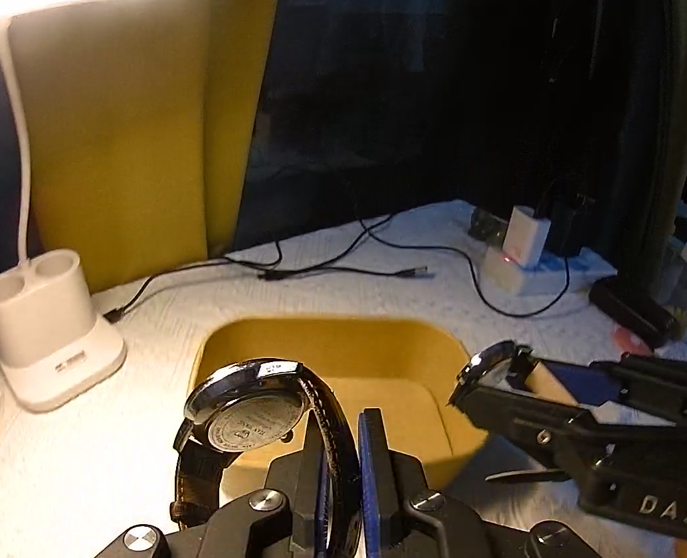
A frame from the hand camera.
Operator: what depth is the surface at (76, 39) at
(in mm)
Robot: 225 mm
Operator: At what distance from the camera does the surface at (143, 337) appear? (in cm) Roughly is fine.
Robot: 31 cm
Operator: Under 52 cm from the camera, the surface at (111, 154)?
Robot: Yes
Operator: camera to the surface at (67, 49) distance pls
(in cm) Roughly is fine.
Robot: 23 cm
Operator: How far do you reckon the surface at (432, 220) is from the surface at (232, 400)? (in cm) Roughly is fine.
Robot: 51 cm
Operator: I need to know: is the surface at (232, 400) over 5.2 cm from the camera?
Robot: Yes
